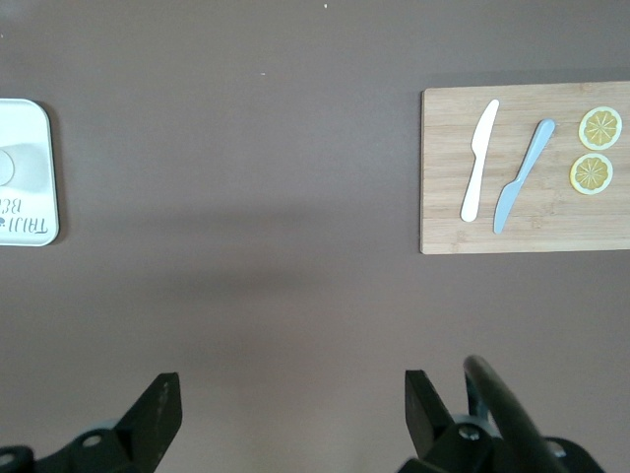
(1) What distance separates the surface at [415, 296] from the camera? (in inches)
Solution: Looks like 23.3 in.
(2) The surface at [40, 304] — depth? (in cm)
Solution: The camera is 61.6 cm from the surface at [40, 304].
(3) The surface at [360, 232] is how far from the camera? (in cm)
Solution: I'd say 57.9 cm.
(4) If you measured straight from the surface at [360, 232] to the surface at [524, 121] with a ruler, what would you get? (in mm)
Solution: Around 278 mm, point to point.
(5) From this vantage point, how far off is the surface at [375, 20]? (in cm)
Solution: Approximately 52.8 cm.
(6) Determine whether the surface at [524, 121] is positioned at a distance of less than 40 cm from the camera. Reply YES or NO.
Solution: NO
